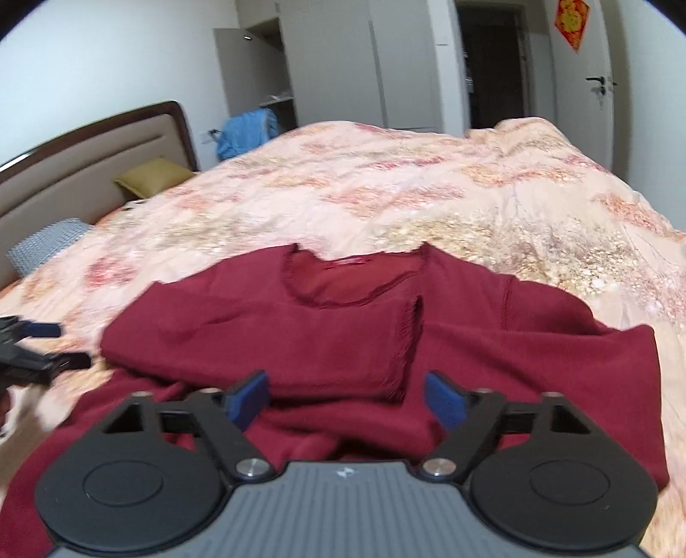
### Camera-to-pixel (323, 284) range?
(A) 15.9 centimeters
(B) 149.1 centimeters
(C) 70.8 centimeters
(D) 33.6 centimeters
(D)

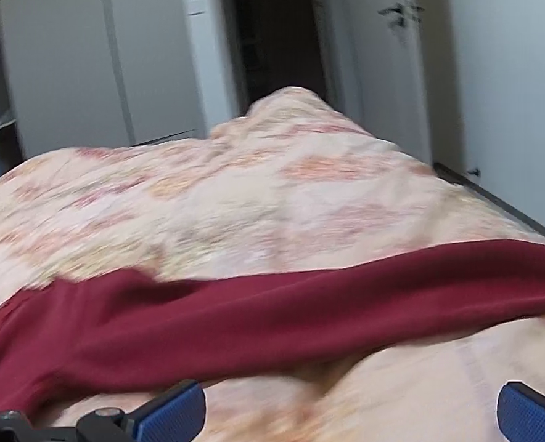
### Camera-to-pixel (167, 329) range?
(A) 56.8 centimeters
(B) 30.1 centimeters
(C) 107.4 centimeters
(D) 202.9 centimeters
(B)

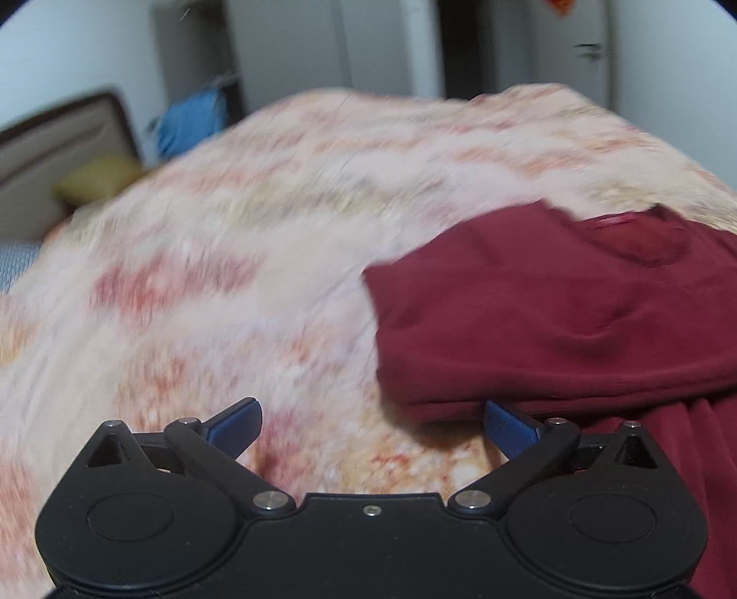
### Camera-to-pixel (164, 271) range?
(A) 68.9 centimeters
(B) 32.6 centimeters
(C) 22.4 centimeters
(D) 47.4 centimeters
(B)

